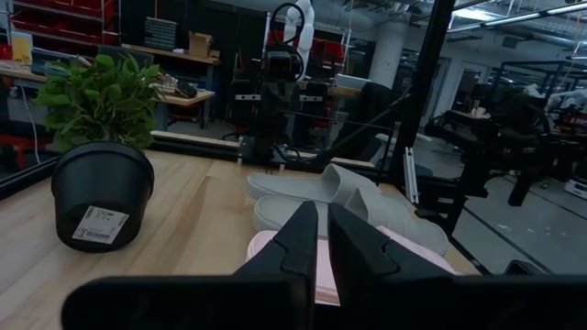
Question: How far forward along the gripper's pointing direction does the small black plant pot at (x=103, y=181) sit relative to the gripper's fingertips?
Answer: Roughly 22.0cm

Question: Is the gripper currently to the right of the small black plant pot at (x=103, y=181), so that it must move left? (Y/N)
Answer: Y

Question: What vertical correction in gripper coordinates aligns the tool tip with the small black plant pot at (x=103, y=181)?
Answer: 7.8cm down

